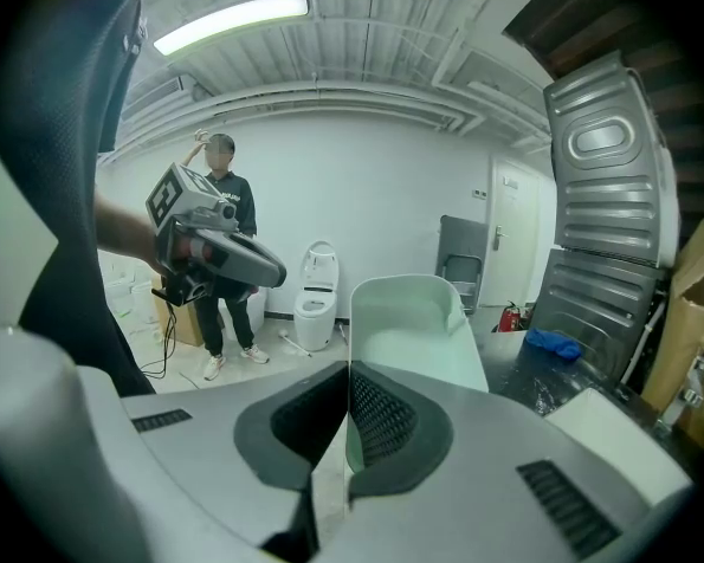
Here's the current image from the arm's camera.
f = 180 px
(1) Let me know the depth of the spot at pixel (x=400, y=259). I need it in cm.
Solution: Maybe 199.7 centimetres.
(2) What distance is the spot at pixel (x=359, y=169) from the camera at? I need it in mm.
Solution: 1747 millimetres, roughly.
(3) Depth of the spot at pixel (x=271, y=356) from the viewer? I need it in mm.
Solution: The camera is 1497 millimetres from the spot at pixel (x=271, y=356).
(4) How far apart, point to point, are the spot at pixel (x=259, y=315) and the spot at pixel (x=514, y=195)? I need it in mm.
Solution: Around 3637 millimetres, point to point.
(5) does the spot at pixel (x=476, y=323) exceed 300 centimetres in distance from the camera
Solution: Nope.
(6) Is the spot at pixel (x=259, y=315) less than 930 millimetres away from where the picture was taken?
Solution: Nope.
